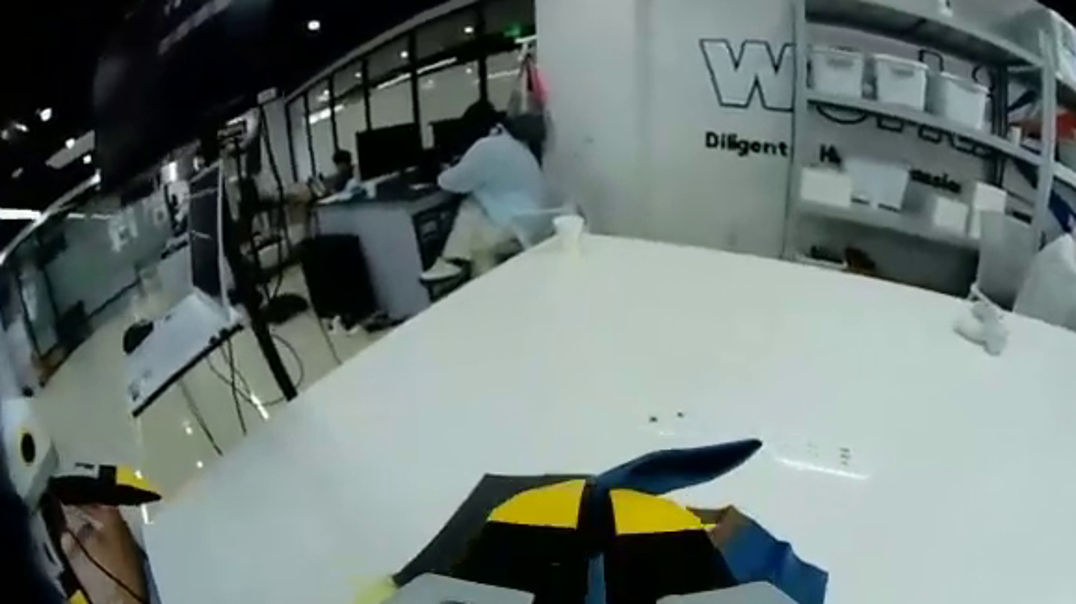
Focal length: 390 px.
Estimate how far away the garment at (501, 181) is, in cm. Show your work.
Real span ~ 39.0 cm
Opposite edges: (479, 204), (531, 152)
Span in the image = sqrt((531 - 479)**2 + (204 - 152)**2) = 74 px
Depth = focal length * real span / span in the image = 390 * 39.0 / 74 = 205.5 cm
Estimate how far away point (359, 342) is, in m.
2.05
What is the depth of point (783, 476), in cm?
33.9
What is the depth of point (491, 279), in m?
0.82
